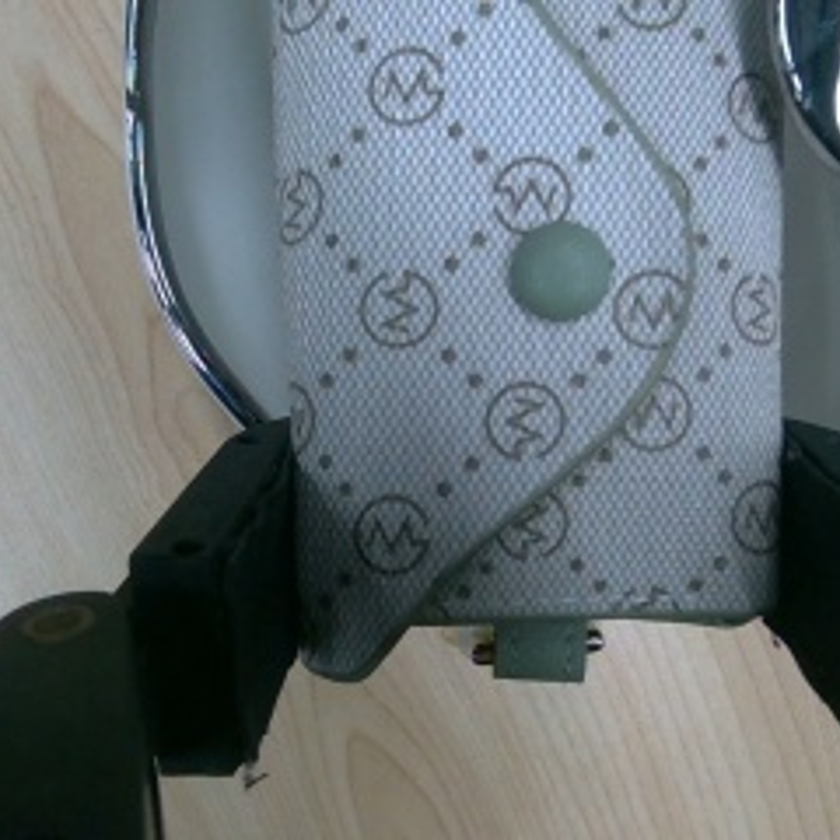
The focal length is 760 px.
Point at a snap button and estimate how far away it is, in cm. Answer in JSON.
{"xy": [561, 271], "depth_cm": 7.6}
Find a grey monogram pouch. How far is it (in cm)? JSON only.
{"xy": [526, 330], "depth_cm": 7.8}
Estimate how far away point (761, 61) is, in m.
0.08
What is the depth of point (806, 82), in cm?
8.4
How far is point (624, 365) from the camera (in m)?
0.08
